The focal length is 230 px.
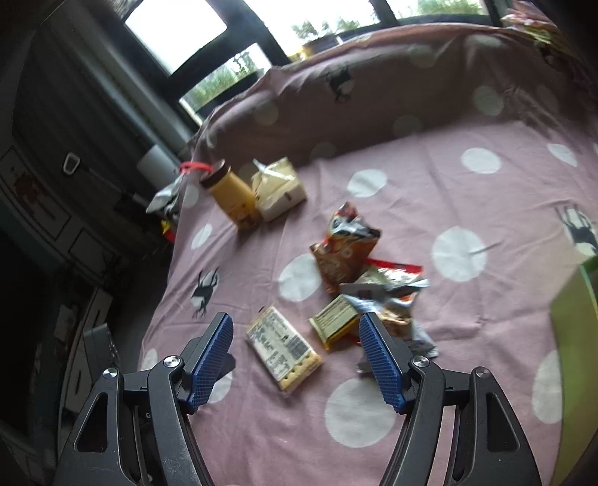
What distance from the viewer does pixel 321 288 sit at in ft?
0.910

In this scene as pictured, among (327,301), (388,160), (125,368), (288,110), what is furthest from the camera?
(125,368)

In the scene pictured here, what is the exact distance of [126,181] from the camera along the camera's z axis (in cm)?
111.5

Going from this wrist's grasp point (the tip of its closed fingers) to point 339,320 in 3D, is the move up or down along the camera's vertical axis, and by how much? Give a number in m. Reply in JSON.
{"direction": "down", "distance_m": 0.028}

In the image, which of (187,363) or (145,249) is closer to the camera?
(187,363)

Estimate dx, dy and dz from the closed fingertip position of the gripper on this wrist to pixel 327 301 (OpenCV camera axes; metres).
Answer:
(0.034, 0.017, 0.134)

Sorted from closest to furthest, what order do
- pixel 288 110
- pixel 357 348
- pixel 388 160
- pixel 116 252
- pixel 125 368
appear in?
pixel 357 348, pixel 388 160, pixel 288 110, pixel 125 368, pixel 116 252

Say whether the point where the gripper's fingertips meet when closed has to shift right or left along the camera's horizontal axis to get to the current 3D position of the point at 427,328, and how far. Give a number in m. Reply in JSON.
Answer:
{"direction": "right", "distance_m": 0.121}

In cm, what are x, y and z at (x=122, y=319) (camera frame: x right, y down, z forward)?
(-149.7, 54.4, 150.9)

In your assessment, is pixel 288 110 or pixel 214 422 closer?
pixel 214 422

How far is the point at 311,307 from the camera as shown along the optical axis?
270 millimetres

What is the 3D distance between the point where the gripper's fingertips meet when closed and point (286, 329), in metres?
0.131

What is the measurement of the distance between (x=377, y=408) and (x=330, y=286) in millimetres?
145

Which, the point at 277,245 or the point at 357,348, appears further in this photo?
the point at 277,245

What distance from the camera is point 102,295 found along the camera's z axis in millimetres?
1460

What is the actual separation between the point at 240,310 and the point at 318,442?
0.213 metres

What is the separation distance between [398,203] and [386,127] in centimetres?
23.9

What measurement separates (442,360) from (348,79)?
0.516 m

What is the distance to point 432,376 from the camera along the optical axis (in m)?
0.064

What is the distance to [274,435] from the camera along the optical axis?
0.187 meters

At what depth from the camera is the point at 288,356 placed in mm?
227

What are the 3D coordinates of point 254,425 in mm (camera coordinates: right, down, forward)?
(-47, 190, 203)

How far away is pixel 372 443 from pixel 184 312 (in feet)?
1.216

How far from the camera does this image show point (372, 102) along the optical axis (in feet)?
1.278

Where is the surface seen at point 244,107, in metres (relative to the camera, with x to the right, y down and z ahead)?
(-0.137, -0.388, 0.503)

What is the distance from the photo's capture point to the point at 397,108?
37.7 centimetres

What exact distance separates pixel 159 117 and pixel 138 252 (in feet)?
4.520
